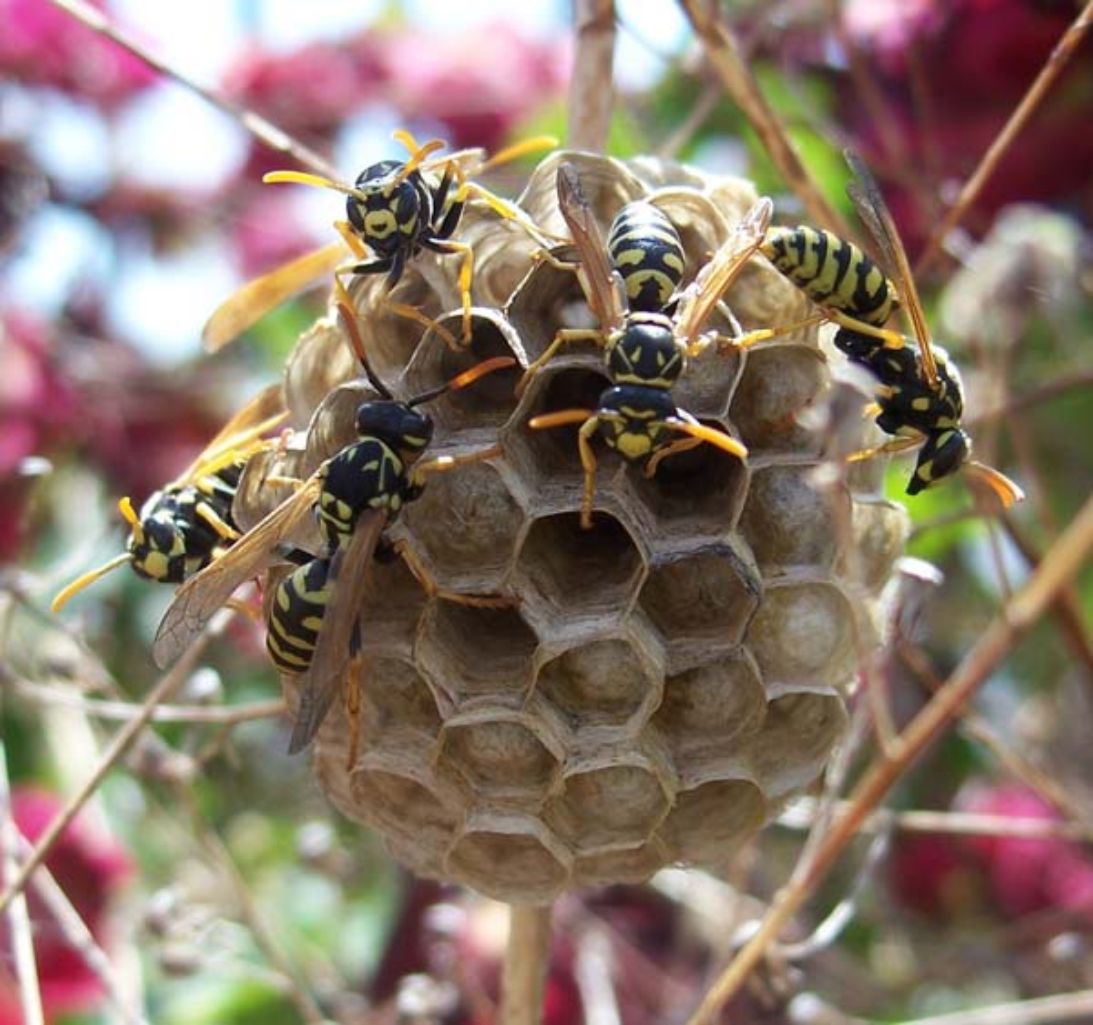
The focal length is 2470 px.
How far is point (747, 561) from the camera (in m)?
0.112
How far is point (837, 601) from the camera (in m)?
0.114
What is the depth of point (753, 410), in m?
0.116
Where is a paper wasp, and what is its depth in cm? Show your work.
Position in the image: (347, 543)
Edges: (168, 663), (496, 357)
Size in pixels = √((496 - 168)² + (663 - 357)²) = 449 px
Real size ≈ 2.0 cm
Depth = focal length × real size / size in pixels = 2470 × 2.0 / 449 = 11.0 cm
